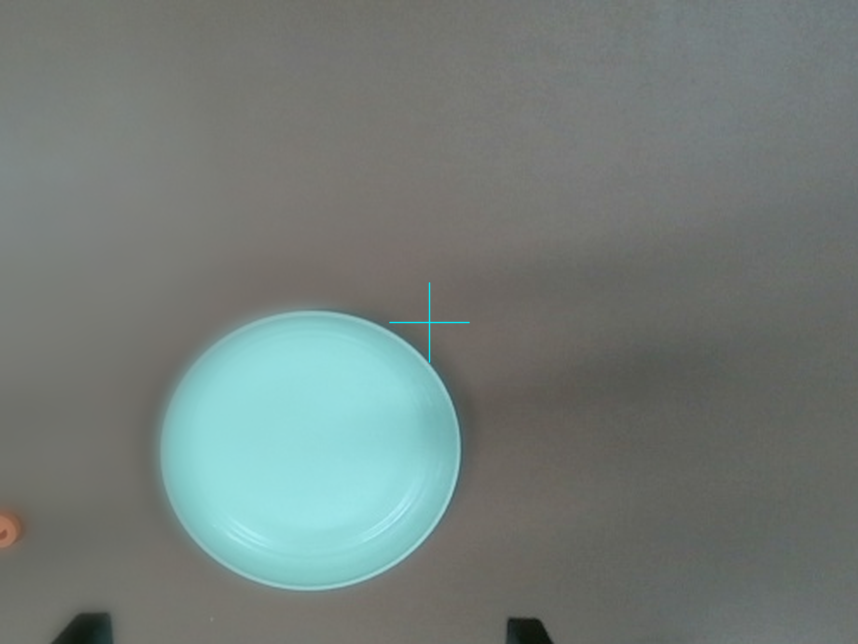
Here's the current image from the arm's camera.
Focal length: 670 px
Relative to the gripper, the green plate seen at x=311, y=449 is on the left.
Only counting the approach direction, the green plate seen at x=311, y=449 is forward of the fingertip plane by 303 mm.
